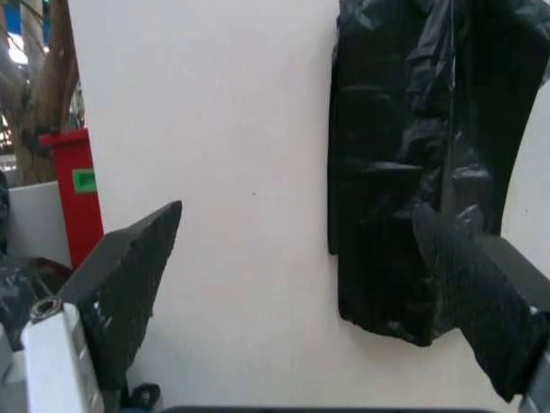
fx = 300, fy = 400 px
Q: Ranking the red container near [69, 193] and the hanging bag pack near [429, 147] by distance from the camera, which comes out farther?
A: red container
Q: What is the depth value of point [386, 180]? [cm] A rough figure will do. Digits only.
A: 49
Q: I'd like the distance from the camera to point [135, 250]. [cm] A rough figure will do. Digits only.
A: 9
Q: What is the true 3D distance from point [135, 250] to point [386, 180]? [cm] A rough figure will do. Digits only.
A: 46
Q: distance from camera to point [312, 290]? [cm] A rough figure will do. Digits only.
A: 56
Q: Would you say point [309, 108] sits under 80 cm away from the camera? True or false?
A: true
